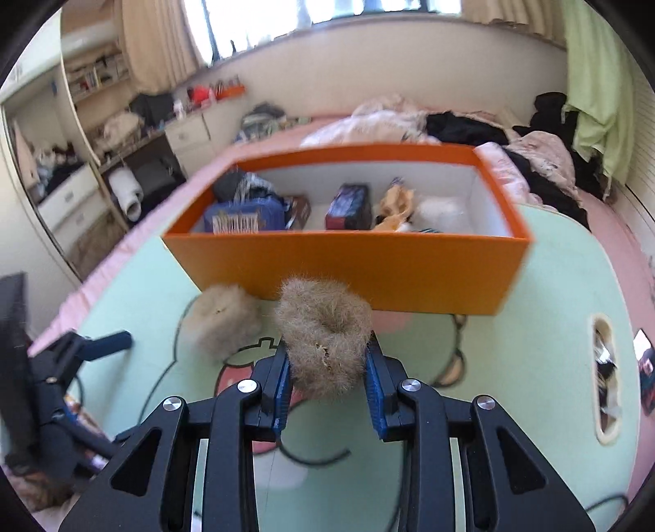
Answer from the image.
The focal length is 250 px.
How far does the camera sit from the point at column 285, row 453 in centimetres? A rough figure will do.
11
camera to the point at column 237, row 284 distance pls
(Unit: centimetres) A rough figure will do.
17
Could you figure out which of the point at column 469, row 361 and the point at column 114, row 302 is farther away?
point at column 114, row 302
